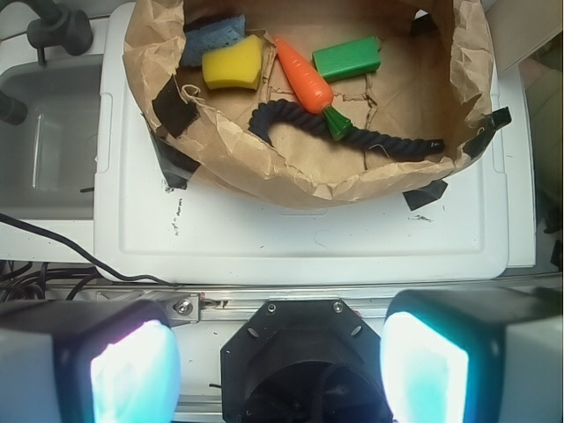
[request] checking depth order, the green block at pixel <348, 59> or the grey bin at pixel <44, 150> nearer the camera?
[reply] the green block
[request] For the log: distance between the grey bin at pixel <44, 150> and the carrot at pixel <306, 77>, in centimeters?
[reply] approximately 34.3 cm
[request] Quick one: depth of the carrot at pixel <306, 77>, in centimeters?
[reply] approximately 26.6 cm
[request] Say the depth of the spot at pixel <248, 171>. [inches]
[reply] approximately 6.5 in
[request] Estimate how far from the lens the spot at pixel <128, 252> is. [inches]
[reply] approximately 11.2 in
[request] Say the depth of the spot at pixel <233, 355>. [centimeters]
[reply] approximately 26.1 cm
